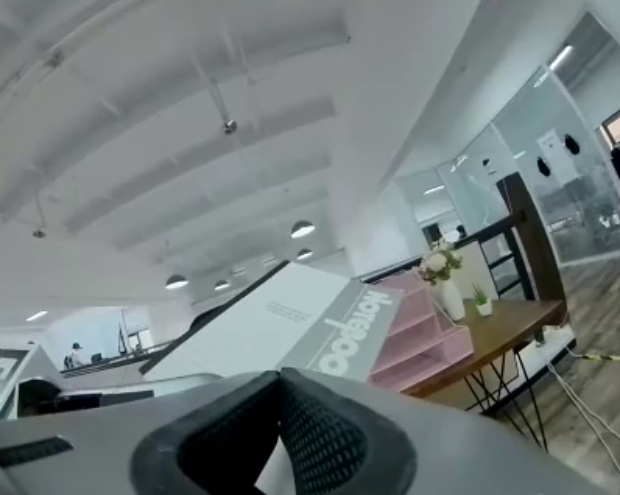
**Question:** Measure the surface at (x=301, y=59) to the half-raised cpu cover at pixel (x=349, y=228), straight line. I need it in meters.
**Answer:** no half-raised cpu cover in this image

**Question:** What's the distance from my viewpoint to the surface at (x=331, y=83), in meters?
**Answer:** 3.12 m

**Question:** Do you have the notebook cover in sight? Return a boolean.
**Answer:** true

